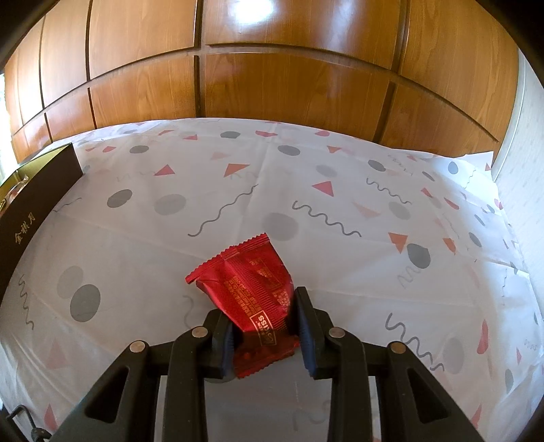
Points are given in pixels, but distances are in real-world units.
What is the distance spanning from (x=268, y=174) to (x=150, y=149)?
0.19 metres

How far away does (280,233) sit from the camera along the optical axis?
0.542ft

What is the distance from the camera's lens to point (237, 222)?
169 millimetres

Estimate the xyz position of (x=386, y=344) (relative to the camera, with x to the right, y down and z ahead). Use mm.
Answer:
(76, 69, 105)

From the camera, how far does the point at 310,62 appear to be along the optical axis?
28.0cm

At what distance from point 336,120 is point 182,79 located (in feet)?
1.12

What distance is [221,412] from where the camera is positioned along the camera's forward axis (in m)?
0.07

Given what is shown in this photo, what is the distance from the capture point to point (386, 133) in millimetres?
347

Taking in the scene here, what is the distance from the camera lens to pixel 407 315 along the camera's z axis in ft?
0.39

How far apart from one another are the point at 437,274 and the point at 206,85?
0.49 meters

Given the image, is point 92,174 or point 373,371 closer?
point 373,371

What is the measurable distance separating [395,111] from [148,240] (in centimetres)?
46.4

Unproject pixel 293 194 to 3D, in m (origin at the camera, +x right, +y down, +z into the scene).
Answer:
(0.025, -0.042, 0.202)

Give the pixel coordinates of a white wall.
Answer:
[523,163]

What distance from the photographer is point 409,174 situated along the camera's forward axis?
281 millimetres

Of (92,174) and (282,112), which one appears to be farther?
(282,112)

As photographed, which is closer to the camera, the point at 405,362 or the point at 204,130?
the point at 405,362

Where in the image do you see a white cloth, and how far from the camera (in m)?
(305, 189), 0.210 m

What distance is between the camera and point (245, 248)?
0.12 m
